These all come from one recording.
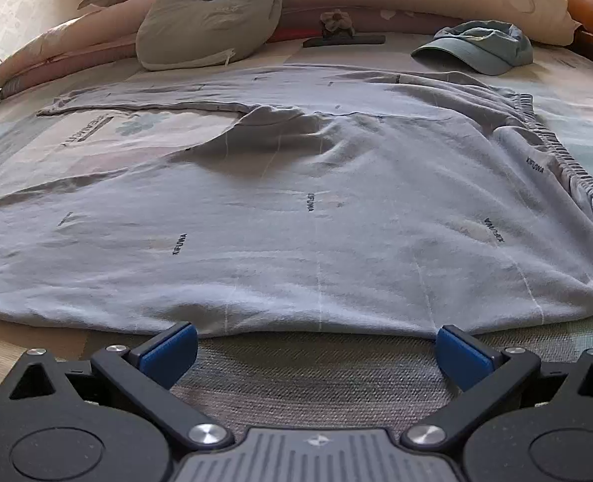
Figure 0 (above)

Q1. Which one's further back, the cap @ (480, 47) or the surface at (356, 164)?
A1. cap @ (480, 47)

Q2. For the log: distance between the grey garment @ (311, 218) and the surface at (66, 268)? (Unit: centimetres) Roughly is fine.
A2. 16

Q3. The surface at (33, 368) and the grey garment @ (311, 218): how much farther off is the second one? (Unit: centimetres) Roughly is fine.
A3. 15

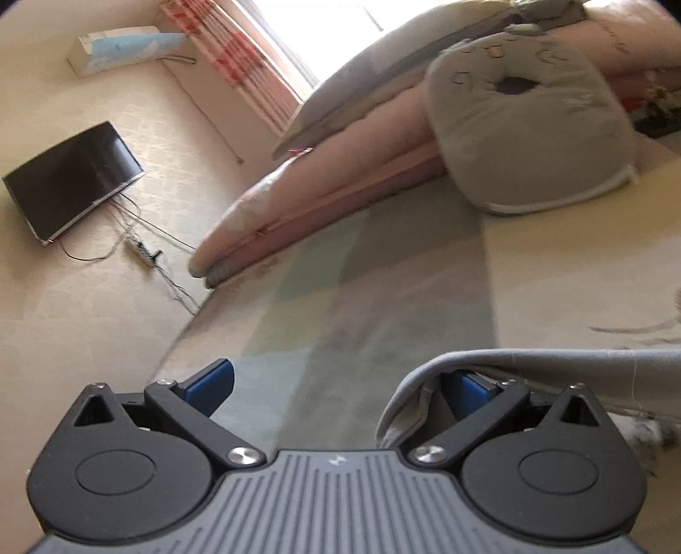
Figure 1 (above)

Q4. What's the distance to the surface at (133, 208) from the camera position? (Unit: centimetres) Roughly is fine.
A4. 142

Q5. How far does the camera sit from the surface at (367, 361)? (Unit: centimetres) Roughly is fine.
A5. 33

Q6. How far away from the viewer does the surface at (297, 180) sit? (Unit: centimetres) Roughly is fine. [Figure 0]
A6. 25

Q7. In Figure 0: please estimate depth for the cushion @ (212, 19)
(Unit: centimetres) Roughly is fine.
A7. 60

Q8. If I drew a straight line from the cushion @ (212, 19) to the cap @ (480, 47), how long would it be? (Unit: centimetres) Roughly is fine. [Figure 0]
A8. 48

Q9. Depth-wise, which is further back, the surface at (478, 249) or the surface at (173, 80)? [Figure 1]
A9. surface at (173, 80)

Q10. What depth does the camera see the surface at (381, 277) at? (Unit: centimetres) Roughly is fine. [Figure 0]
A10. 18

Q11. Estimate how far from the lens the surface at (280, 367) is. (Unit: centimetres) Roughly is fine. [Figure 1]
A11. 42

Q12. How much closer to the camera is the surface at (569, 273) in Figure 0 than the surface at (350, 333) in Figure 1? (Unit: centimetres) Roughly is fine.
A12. 23

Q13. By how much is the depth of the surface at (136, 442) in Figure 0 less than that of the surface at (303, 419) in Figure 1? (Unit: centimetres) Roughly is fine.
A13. 27

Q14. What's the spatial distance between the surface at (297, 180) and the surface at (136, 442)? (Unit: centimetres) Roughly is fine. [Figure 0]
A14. 21

